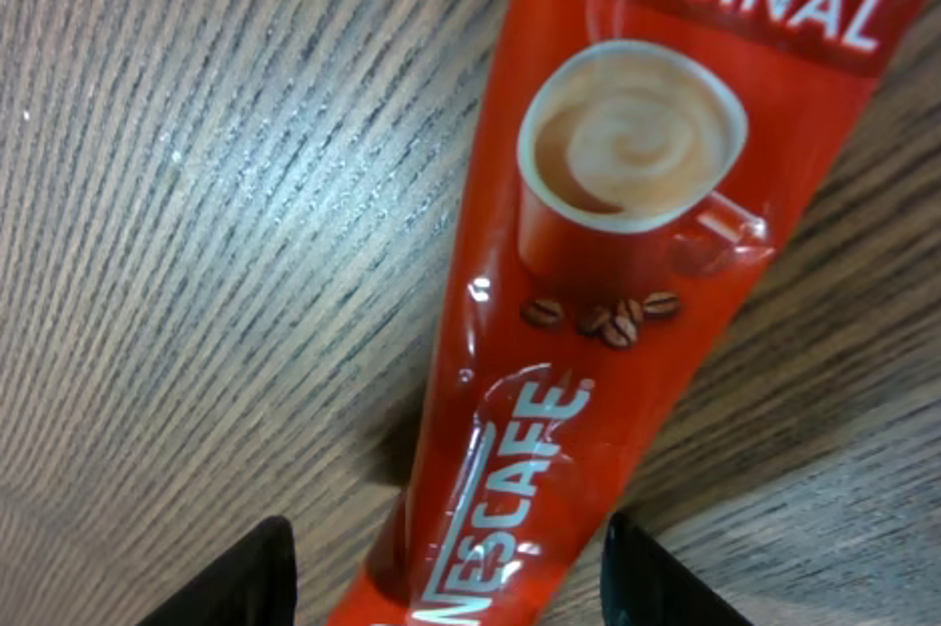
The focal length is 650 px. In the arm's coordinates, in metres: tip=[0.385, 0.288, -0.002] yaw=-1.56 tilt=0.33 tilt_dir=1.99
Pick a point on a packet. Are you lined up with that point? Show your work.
Packet: at (693, 59)
Where the gripper would land: (447, 548)
Gap right in the picture: about 0.021 m
Gap up in the picture: about 0.070 m
Picture right, in the arm's axes = (cos(yaw), sin(yaw)) = (cos(-1.56), sin(-1.56)) = (0.011, -1.000)
Picture up, in the arm's axes = (-sin(yaw), cos(yaw)) = (1.000, 0.011)
Move = gap right * picture right + gap up * picture up = 0.021 * (0.011, -1.000) + 0.070 * (1.000, 0.011) = (0.070, -0.020) m
New position = tip + move = (0.385, 0.288) + (0.070, -0.020) = (0.455, 0.268) m
Length of the move = sqrt(0.070^2 + (-0.020)^2) = 0.073 m
Lined up (within 0.02 m)? 0.073 >= 0.02, so no
